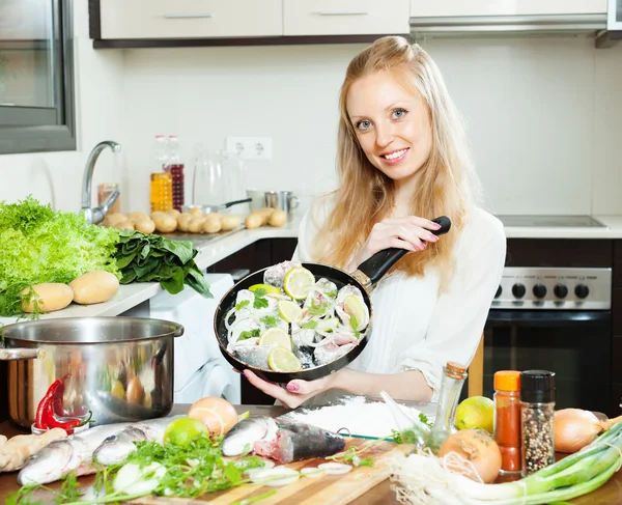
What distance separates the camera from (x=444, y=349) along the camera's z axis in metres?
1.68

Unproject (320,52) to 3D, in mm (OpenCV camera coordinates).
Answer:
(40, -810, 3602)

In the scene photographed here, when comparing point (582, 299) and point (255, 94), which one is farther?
point (255, 94)

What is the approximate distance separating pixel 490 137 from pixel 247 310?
2.44 m

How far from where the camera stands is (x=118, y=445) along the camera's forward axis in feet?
3.26

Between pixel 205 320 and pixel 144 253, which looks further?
pixel 205 320

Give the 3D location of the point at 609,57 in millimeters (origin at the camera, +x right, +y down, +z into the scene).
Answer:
(1159, -758, 3461)

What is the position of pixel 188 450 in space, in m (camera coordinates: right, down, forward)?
(-0.14, 0.22, 1.00)

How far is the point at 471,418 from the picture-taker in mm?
1131

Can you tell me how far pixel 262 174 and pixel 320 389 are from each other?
2.47 meters

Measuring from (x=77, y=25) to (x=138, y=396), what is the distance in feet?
7.75

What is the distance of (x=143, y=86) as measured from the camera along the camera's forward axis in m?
3.70

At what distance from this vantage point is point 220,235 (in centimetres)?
303

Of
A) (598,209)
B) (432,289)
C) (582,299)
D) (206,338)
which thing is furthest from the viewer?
(598,209)

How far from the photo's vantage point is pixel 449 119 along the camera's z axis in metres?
1.79

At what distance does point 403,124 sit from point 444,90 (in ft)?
0.48

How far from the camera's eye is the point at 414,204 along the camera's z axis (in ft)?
6.07

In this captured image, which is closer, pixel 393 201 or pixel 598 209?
pixel 393 201

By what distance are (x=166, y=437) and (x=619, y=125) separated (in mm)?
2917

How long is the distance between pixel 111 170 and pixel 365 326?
242 centimetres

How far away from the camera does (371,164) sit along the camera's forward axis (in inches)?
76.0

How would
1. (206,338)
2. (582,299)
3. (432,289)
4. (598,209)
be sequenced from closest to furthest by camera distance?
(432,289)
(206,338)
(582,299)
(598,209)

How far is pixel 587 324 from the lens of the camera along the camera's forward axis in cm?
299
